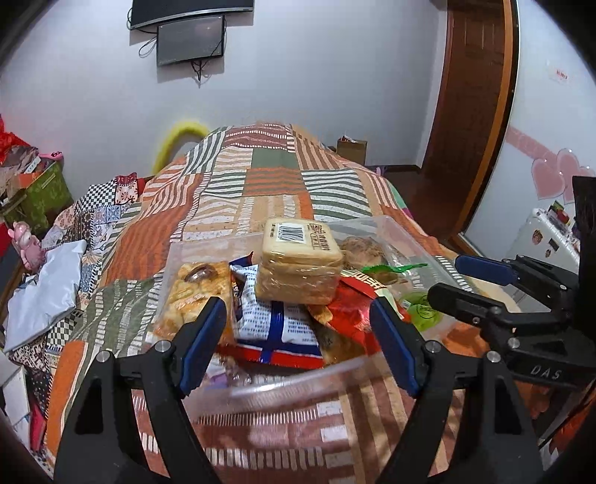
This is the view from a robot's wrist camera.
Does the photo show a wooden door? Return a boolean. true
Is the patchwork bedspread seen at column 261, row 179 more distant from the camera than 10 inches? Return a boolean. true
Give a pixel on the blue-and-white packet, and its distance along the optical axis in inches. column 276, row 320, 6.3 inches
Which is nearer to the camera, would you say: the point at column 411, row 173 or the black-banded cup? I'd need a view that shows the black-banded cup, and this one doesn't.
